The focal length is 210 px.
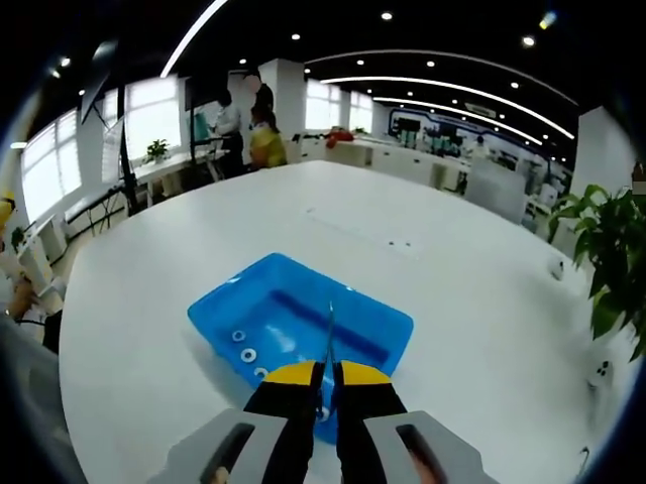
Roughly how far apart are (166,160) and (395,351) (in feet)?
9.782

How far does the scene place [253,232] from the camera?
1.263ft

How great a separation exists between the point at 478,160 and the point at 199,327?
1.624 meters

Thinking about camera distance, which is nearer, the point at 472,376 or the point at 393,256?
the point at 472,376

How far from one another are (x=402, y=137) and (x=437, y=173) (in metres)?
2.958

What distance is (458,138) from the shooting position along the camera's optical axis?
3796 millimetres

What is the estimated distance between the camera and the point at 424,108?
4315 millimetres

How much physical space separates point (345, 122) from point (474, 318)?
637.0 centimetres

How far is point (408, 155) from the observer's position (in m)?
2.167

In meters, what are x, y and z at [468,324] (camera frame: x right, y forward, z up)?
(0.187, 0.224, -0.088)

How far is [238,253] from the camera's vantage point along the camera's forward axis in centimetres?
32.7

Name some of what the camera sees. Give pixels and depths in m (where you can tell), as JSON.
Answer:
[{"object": "tweezers", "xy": [330, 328]}, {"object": "container", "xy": [379, 333], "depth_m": 0.190}]

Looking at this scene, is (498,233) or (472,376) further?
(498,233)

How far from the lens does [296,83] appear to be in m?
3.059

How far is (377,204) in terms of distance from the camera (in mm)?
540

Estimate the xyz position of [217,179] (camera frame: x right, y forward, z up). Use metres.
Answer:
(-1.148, 1.947, 0.819)

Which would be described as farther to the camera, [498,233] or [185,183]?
[185,183]

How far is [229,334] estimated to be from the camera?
0.651 ft
